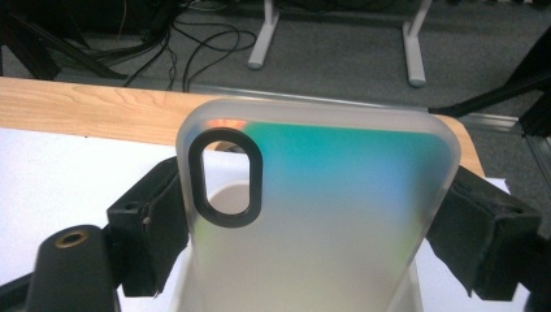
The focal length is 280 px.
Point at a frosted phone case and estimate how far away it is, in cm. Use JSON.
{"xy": [355, 165], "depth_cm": 6.9}
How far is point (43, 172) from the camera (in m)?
0.262
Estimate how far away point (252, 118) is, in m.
0.064
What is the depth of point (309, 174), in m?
0.070
